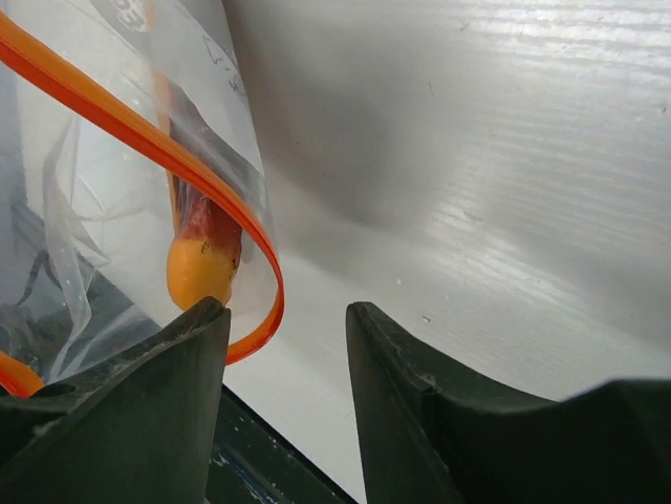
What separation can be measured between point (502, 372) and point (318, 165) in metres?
0.140

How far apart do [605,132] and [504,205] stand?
0.044m

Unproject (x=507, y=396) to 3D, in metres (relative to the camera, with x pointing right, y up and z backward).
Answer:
(0.027, -0.023, -0.075)

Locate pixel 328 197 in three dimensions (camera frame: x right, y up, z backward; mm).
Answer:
(-4, 30, -255)

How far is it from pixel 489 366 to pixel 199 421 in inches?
6.07

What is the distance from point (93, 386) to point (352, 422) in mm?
232

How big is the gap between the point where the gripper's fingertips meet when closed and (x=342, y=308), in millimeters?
120

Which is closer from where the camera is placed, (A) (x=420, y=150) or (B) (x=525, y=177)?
(B) (x=525, y=177)

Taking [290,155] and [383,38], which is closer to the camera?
[383,38]

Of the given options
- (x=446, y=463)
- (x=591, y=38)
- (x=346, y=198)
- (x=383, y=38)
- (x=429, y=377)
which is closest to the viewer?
(x=446, y=463)

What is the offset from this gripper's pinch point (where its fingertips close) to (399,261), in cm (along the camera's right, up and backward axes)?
(4.9, 1.3, -8.7)

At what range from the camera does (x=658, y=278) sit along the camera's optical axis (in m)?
0.171

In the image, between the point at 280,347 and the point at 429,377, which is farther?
the point at 280,347

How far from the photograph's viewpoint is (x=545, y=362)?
7.96 inches

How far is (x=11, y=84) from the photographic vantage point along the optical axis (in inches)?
18.12

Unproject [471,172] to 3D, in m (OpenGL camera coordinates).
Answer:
(0.059, 0.035, -0.203)

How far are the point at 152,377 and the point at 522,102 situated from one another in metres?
0.171

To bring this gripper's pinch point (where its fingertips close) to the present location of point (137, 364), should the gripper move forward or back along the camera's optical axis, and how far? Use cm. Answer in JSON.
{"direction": "back", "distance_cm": 6.6}

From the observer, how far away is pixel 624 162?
6.68 inches

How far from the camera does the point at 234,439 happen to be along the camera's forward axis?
370mm

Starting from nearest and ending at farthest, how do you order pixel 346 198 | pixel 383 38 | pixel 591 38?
pixel 591 38 → pixel 383 38 → pixel 346 198

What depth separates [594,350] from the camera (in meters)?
0.189

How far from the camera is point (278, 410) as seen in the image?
326 mm

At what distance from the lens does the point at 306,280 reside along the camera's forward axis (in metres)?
0.279

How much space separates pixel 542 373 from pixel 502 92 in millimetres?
120

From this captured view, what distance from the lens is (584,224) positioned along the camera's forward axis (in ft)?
0.595

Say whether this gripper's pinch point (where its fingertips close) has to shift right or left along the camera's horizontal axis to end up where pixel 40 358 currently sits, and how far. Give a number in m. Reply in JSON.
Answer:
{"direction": "left", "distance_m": 0.257}
